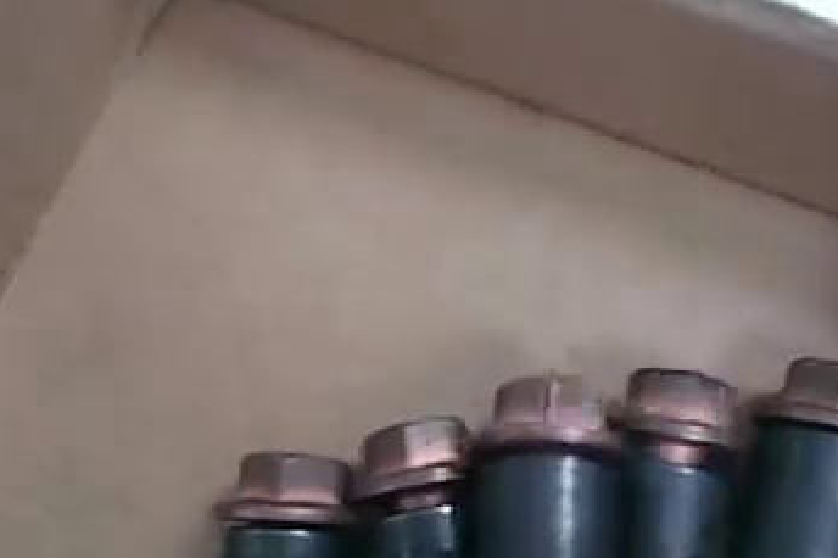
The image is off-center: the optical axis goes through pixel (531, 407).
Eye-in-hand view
Assuming the axes x right, y up, z backward, what is the location of the copper bolt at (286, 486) in mm relative to the camera?

-33, -11, -152

